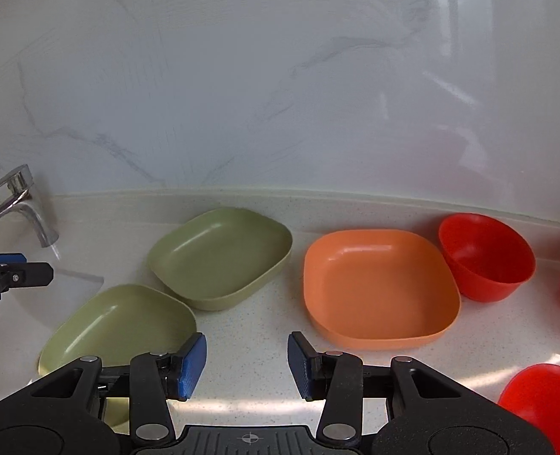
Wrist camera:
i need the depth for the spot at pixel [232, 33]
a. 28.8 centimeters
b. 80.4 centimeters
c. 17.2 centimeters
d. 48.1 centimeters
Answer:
a. 28.8 centimeters
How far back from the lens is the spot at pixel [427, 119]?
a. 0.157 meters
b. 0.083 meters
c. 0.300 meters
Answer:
c. 0.300 meters
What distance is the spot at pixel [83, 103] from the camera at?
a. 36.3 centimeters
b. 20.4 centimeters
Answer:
a. 36.3 centimeters
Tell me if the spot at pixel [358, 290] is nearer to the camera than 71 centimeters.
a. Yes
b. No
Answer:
a. Yes
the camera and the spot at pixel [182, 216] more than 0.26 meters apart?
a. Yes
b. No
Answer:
a. Yes
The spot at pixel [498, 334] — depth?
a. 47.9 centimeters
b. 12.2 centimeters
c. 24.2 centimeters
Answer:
c. 24.2 centimeters
